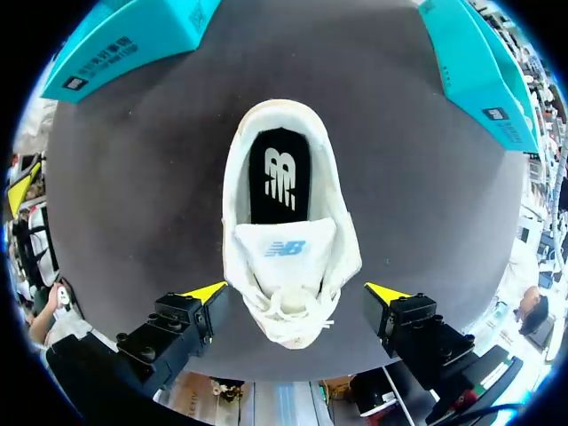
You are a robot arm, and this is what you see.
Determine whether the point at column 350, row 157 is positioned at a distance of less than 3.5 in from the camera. no
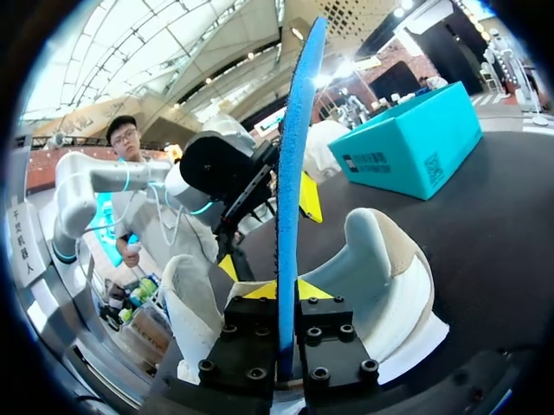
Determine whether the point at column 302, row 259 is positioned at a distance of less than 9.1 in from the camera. no
